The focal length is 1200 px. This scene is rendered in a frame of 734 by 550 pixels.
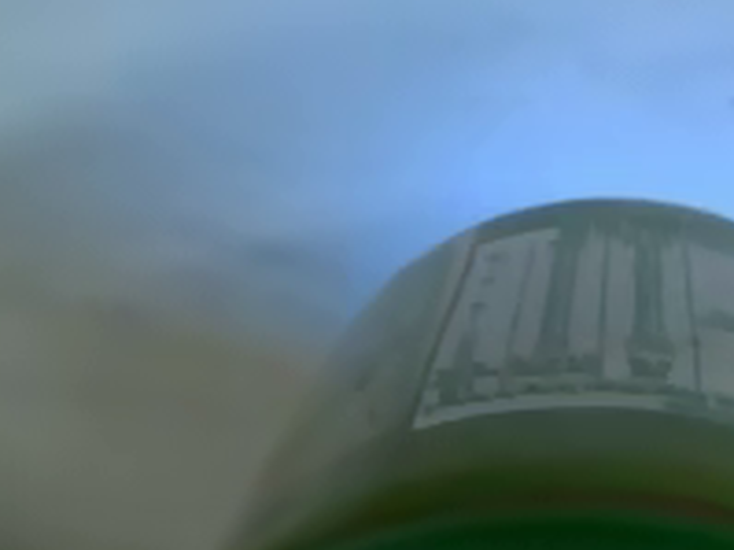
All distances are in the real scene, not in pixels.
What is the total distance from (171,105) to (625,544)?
0.171m

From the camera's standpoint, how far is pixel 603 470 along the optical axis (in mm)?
74

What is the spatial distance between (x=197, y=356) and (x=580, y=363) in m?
0.195

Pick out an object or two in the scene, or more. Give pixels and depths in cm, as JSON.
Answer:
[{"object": "green-capped bottle", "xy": [603, 544], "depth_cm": 6.8}]

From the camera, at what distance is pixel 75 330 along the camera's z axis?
11.10 inches

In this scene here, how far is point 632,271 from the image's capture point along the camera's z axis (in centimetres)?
10.1

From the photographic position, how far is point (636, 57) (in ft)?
0.599

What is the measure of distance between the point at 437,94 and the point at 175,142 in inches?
2.17

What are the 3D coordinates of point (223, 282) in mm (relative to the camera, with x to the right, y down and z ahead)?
(-28, 2, 253)

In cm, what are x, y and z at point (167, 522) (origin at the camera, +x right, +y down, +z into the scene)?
(-5.0, 6.5, 32.5)

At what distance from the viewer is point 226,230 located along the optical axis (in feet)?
0.794

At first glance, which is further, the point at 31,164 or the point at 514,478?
the point at 31,164

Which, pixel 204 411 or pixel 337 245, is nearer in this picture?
pixel 337 245

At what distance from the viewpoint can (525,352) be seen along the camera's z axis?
0.292 feet

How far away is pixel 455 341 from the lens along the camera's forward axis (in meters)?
0.095

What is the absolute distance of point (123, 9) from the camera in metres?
0.214

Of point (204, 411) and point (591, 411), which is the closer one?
point (591, 411)

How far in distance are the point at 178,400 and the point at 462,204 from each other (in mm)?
102
